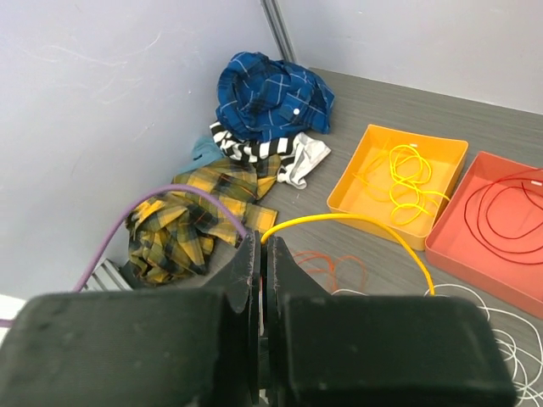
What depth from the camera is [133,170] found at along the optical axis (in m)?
0.76

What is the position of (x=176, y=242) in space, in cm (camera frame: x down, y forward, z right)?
(7.6, 63.2, -18.4)

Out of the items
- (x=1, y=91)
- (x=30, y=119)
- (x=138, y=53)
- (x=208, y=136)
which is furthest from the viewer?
(x=208, y=136)

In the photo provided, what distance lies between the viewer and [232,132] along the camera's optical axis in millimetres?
735

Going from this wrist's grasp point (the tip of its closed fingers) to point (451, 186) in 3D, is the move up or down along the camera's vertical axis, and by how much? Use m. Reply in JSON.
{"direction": "up", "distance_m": 0.046}

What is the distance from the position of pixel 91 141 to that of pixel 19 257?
0.27 m

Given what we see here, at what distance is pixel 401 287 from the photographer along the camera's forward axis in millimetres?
538

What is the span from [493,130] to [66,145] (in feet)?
2.69

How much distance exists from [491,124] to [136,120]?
0.72m

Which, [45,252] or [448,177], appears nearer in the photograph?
[448,177]

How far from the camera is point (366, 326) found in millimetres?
32

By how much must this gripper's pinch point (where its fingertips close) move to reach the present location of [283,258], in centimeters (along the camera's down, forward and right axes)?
(0.0, -3.9, 0.6)

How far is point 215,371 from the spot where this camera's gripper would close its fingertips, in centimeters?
10.9

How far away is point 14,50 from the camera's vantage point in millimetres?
524

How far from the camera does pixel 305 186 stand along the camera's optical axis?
71.1 centimetres

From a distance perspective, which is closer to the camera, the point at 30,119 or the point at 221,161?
the point at 30,119

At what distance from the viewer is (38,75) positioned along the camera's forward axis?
55.8 centimetres

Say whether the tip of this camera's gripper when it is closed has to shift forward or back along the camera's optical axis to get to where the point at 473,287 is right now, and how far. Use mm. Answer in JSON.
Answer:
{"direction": "forward", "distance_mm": 351}

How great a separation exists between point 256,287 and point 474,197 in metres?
0.60

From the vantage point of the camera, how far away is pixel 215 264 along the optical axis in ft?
2.25

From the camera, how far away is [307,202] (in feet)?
2.26

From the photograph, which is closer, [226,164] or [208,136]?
[226,164]

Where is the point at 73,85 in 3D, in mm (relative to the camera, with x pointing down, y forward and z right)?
(-215, 601, -364)

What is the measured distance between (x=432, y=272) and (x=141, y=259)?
1.745 ft

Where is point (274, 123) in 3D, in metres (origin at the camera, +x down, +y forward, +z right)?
(-0.179, 0.748, 0.004)

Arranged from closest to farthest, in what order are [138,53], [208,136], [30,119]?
[30,119], [138,53], [208,136]

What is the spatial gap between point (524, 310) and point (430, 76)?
48.9 cm
